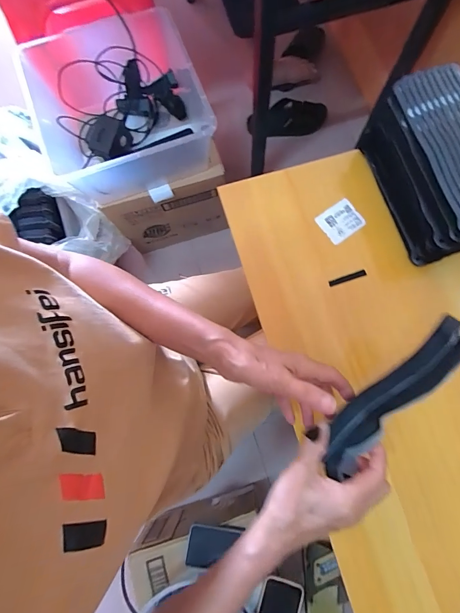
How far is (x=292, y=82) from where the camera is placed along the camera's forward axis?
1079 mm

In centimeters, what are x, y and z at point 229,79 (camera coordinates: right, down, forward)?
(0.6, -81.4, 115.3)

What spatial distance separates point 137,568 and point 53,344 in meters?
0.658

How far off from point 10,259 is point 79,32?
669 millimetres

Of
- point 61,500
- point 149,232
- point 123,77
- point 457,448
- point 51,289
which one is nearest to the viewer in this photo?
point 61,500

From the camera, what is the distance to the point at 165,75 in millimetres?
712

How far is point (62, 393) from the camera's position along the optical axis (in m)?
0.238

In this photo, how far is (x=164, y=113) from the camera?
0.753 meters

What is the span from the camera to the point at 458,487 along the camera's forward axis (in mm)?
420

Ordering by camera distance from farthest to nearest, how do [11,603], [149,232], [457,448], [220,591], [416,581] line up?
[149,232] > [457,448] > [416,581] > [220,591] > [11,603]

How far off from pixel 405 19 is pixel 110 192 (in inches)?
45.00

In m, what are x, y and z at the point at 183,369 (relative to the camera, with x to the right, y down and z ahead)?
(-0.055, 0.075, 0.429)

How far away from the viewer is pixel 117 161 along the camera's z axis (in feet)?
1.890

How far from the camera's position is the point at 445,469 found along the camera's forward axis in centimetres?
43.4

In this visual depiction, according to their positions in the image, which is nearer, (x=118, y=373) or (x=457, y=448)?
(x=118, y=373)

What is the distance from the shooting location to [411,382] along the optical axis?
1.002 ft

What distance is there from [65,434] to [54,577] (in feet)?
0.251

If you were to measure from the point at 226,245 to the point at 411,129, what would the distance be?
2.295 ft

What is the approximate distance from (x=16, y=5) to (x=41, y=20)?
43 millimetres

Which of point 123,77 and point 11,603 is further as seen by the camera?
point 123,77

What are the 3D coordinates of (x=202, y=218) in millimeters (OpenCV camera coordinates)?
(-66, -242, 895)

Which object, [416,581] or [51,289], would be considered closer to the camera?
[51,289]

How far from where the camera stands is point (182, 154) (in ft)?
2.354
